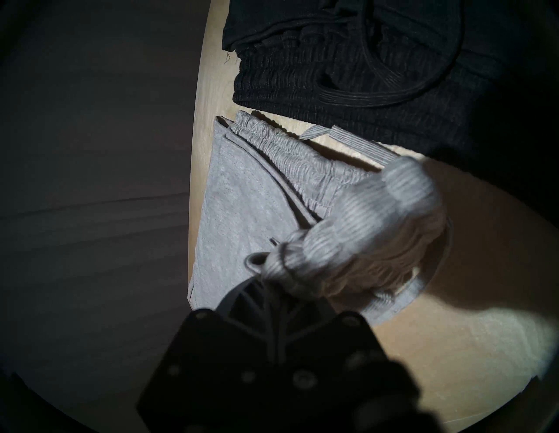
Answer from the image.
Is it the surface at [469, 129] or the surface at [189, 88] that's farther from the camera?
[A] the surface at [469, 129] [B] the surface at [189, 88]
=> B
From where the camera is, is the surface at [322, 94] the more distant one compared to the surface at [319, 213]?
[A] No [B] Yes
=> A
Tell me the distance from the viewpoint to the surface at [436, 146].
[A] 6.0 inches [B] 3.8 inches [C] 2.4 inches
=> B
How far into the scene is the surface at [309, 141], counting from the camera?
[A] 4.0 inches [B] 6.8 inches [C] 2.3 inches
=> B
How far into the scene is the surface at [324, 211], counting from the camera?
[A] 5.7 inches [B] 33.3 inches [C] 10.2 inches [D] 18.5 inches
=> A
